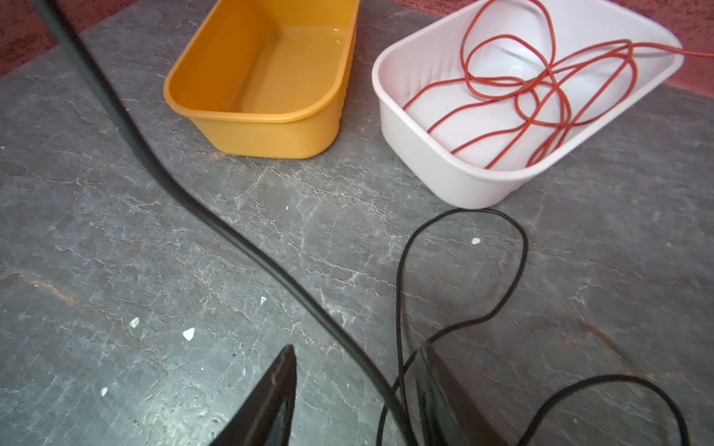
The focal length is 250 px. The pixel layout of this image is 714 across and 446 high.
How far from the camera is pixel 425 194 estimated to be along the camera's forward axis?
0.776ft

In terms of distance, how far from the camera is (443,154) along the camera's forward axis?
0.572ft

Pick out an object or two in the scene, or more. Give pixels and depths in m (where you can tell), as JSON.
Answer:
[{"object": "strand", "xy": [216, 220]}, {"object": "white tray", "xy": [444, 170], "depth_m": 0.184}]

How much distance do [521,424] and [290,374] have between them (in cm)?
16.5

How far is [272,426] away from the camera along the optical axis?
6.8cm

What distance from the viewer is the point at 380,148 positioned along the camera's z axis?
10.38 inches

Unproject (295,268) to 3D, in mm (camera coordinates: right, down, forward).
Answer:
(-48, 41, 213)

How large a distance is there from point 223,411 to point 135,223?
0.185 m

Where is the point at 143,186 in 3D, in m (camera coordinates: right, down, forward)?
(-0.218, -0.030, 0.262)

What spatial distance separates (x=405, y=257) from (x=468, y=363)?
81mm

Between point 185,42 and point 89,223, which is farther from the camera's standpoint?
point 185,42

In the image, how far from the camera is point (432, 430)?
7.7 cm

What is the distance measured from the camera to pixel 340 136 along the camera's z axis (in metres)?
0.274

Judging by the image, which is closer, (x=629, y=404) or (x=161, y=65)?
(x=629, y=404)

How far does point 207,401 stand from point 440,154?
22.9 cm

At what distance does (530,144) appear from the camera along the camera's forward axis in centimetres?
24.7

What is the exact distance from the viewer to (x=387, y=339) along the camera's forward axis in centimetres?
18.4

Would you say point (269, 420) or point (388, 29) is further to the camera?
point (388, 29)
